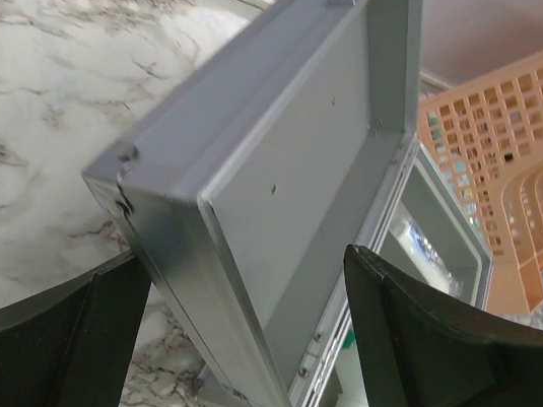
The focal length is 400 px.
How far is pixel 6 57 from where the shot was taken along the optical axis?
250 mm

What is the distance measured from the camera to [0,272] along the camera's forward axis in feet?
0.739

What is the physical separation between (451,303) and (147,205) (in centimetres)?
7.5

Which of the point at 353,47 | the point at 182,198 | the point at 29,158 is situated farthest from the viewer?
the point at 353,47

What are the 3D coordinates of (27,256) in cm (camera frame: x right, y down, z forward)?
(-14.7, 3.2, 23.6)

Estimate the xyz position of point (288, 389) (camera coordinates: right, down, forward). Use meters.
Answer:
(0.009, 0.097, 0.206)

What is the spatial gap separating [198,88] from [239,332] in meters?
0.080

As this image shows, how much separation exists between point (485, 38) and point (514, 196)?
234 millimetres

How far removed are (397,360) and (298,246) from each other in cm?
15.9

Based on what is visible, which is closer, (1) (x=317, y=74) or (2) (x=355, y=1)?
(2) (x=355, y=1)

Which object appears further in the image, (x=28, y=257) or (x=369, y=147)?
(x=369, y=147)

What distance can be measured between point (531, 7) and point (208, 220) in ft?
1.974

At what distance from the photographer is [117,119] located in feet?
0.958

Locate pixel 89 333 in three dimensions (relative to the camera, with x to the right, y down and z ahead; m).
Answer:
(-0.044, 0.032, 0.095)

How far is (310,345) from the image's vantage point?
219mm

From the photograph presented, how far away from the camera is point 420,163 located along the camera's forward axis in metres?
0.346

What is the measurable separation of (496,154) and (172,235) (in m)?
0.539

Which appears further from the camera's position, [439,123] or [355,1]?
[439,123]

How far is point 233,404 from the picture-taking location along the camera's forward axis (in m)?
0.247

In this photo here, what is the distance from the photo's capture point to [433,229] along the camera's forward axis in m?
0.386

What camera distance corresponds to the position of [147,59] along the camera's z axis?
1.049 feet

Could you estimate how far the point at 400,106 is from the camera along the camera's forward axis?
0.315 meters

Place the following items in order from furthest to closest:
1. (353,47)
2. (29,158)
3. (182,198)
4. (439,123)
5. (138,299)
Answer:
(439,123)
(353,47)
(29,158)
(138,299)
(182,198)
